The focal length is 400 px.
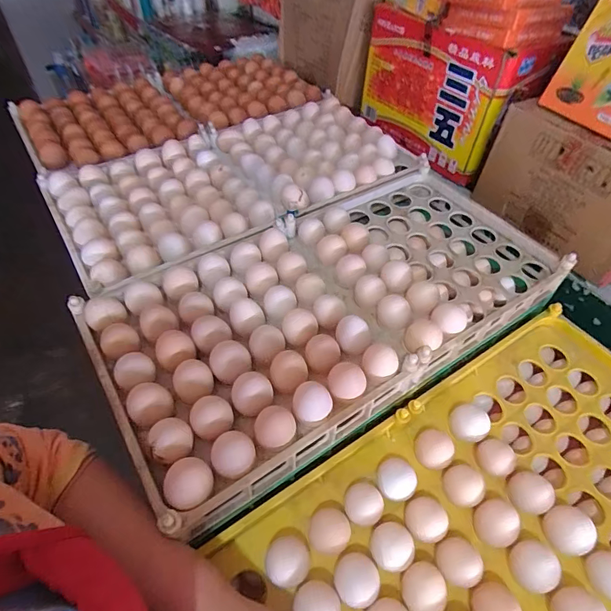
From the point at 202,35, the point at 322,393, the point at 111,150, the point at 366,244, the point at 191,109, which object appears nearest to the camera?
the point at 322,393

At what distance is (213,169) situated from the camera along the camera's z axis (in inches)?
26.13

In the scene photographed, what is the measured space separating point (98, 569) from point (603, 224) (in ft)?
2.246

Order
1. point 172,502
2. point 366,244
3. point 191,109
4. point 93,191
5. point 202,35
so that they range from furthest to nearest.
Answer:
point 202,35 → point 191,109 → point 93,191 → point 366,244 → point 172,502

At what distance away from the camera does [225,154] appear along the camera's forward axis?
2.494 ft

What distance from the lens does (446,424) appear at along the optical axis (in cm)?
46.8

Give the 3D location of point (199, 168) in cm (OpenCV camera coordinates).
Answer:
(-17.6, -22.8, 66.8)

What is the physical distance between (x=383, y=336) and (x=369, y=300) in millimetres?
54

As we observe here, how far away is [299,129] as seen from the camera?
0.774 m

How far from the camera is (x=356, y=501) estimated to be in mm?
397

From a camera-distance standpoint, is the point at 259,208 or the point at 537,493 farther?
the point at 259,208

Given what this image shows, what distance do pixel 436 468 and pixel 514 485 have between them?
0.085 meters

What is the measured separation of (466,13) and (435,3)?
68 millimetres

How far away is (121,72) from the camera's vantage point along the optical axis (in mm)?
930

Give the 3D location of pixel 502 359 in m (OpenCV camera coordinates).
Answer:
(0.264, 0.073, 0.532)

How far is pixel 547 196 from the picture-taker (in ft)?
2.005

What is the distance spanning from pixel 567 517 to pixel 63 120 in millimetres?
980

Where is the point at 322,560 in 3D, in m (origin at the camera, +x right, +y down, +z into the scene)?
(0.017, 0.250, 0.388)

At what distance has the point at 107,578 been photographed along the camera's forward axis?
253mm

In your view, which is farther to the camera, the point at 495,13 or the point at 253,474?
the point at 495,13

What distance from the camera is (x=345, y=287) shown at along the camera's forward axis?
0.546m

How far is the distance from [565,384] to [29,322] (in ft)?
6.485

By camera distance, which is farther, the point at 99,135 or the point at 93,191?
the point at 99,135
